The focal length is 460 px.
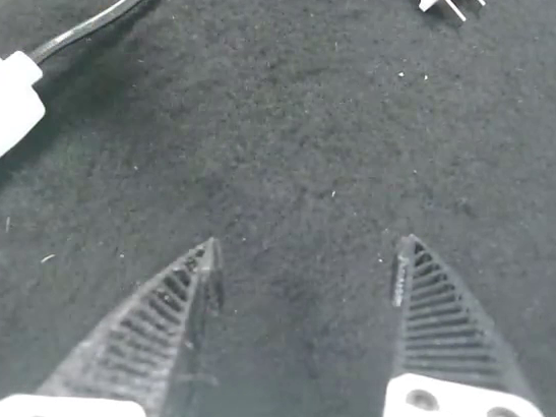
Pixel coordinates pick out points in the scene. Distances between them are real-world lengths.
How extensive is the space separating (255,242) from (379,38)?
0.101 meters

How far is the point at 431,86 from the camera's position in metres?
0.188

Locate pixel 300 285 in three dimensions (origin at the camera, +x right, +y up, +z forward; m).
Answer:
(0.008, -0.027, 0.162)

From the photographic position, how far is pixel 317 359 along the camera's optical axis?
15.6 cm

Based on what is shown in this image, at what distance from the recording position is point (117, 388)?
0.085m

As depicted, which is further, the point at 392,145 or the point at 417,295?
the point at 392,145

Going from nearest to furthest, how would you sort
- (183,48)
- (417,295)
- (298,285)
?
(417,295) → (298,285) → (183,48)

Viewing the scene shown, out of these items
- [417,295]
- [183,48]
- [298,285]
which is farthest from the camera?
[183,48]

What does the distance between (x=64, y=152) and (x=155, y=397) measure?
0.114m

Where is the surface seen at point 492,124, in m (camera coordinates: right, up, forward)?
(0.085, 0.033, 0.185)

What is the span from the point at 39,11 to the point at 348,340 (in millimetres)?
172

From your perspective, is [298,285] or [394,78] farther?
[394,78]

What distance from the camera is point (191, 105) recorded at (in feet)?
0.578

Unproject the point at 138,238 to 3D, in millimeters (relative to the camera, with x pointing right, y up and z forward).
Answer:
(-49, -11, 161)

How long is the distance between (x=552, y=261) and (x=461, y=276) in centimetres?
3.5

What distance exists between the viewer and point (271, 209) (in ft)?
0.552

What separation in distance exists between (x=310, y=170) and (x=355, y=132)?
0.024m

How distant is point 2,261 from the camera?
0.509ft

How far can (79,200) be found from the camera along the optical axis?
16.3 cm

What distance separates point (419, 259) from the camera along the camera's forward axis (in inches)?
4.74

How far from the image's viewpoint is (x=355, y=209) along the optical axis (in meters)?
0.171

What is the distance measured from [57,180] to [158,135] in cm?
3.9
